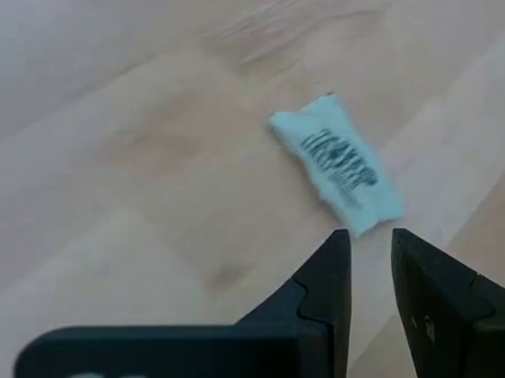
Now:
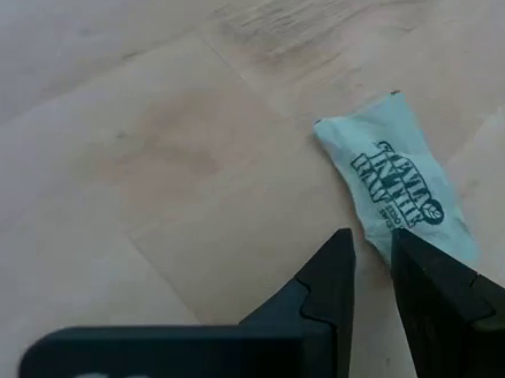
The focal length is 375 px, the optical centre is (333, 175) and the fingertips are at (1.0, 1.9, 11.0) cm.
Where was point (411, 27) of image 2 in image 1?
[360, 35]
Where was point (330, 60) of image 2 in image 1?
[291, 65]
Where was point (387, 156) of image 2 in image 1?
[329, 137]
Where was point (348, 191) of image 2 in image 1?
[301, 164]
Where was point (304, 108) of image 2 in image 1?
[265, 104]
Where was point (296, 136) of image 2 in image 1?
[257, 126]
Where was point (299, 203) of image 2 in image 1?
[260, 175]
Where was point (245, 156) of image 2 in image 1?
[216, 143]
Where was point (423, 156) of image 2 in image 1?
[354, 138]
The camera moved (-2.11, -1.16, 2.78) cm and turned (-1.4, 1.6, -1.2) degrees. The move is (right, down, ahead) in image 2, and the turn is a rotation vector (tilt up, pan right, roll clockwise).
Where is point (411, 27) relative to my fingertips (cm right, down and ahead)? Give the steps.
Same point in image 1: (360, 35)
Lens distortion: small
Corrected for the turn = (360, 35) rotated by (1.4, -1.6, 1.2) degrees = (353, 25)
Disparity in x = 353 - 411 = -58 px
Pixels from centre = 353 - 333 = 20 px
Depth = (focal length · move right - pixels from centre · move ahead) / disparity = (375 · (-2.11) - 20 · 2.78) / (-58) = (-791.25 - 55.6) / (-58) = -846.85 / (-58) = 14.6 cm
Right of the camera = (x - centre x) · depth / focal length = (411 - 333) · 14.6 / 375 = 3.0 cm
Down from the camera = (y - centre y) · depth / focal length = (27 - 175) · 14.6 / 375 = -5.8 cm
From the fingertips = (right, down, depth) - fingertips = (3.0, -5.8, 14.6) - (1.0, 1.9, 11.0) = (2.0, -7.7, 3.6) cm
Is that point where the fingertips would close? no
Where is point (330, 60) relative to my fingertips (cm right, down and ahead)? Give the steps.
Same point in image 1: (291, 65)
Lens distortion: small
Corrected for the turn = (291, 65) rotated by (1.4, -1.6, 1.2) degrees = (282, 54)
Disparity in x = 282 - 330 = -48 px
Pixels from centre = 282 - 333 = -51 px
Depth = (focal length · move right - pixels from centre · move ahead) / disparity = (375 · (-2.11) - (-51) · 2.78) / (-48) = (-791.25 - (-141.78)) / (-48) = -649.47 / (-48) = 13.5 cm
Right of the camera = (x - centre x) · depth / focal length = (330 - 333) · 13.5 / 375 = -0.1 cm
Down from the camera = (y - centre y) · depth / focal length = (60 - 175) · 13.5 / 375 = -4.1 cm
From the fingertips = (right, down, depth) - fingertips = (-0.1, -4.1, 13.5) - (1.0, 1.9, 11.0) = (-1.1, -6.0, 2.5) cm
Is that point where the fingertips would close? no
